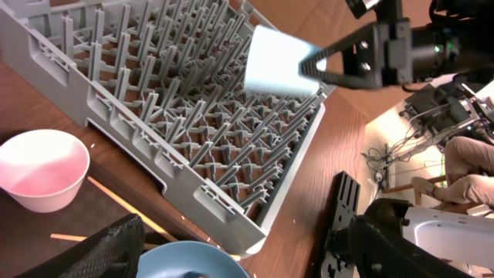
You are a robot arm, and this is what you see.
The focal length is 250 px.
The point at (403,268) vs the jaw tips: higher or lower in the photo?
lower
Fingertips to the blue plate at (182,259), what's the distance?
0.271 meters
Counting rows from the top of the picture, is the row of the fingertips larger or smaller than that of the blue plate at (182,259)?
smaller
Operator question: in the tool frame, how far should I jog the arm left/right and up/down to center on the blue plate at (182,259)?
left: 0.086 meters, down: 0.209 meters
